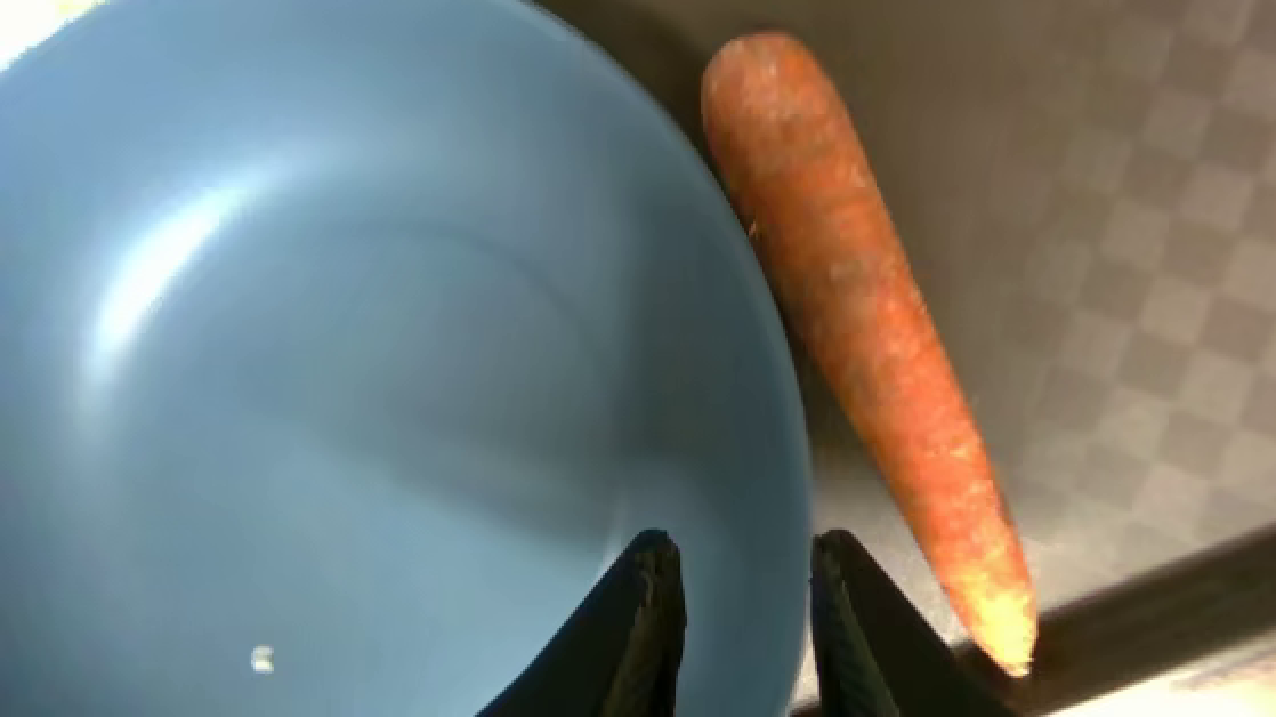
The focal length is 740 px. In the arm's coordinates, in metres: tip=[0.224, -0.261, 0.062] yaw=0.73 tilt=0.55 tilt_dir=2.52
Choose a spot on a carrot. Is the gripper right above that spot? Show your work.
Carrot: at (779, 124)
Where the gripper would land: (771, 488)
Gap right in the image: about 0.003 m
Gap up in the image: about 0.071 m
Image right, in the arm's axes = (cos(yaw), sin(yaw)) = (cos(0.73), sin(0.73)) = (0.745, 0.667)
Image up, in the arm's axes = (-sin(yaw), cos(yaw)) = (-0.667, 0.745)
Move = gap right * image right + gap up * image up = 0.003 * (0.745, 0.667) + 0.071 * (-0.667, 0.745) = (-0.045, 0.055) m
Goal = tip + move = (0.224, -0.261) + (-0.045, 0.055) = (0.179, -0.206) m
Length of the move = sqrt((-0.045)^2 + 0.055^2) = 0.071 m
Lined up (within 0.02 m)? 0.071 >= 0.02, so no
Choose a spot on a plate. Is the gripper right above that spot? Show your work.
Plate: at (398, 361)
Where the gripper would land: (771, 488)
Gap right in the image: about -0.073 m
Gap up in the image: about 0.026 m
Image right, in the arm's axes = (cos(yaw), sin(yaw)) = (cos(0.73), sin(0.73)) = (0.745, 0.667)
Image up, in the arm's axes = (-sin(yaw), cos(yaw)) = (-0.667, 0.745)
Move = gap right * image right + gap up * image up = -0.073 * (0.745, 0.667) + 0.026 * (-0.667, 0.745) = (-0.072, -0.029) m
Goal = tip + move = (0.224, -0.261) + (-0.072, -0.029) = (0.152, -0.290) m
Length of the move = sqrt((-0.072)^2 + (-0.029)^2) = 0.078 m
Lined up (within 0.02 m)? 0.078 >= 0.02, so no
